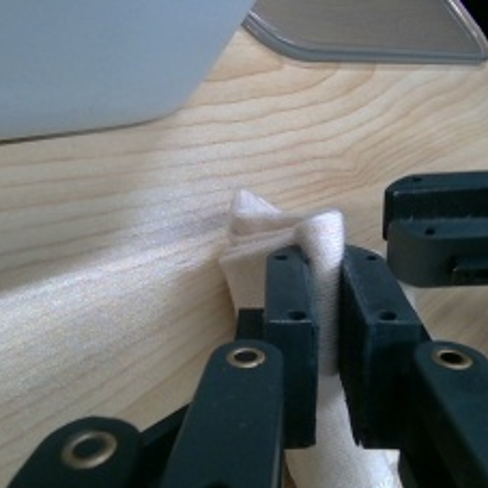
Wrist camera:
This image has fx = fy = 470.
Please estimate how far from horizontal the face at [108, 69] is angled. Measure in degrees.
87
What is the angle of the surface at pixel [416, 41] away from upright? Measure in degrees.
88
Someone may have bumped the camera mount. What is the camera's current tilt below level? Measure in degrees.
47
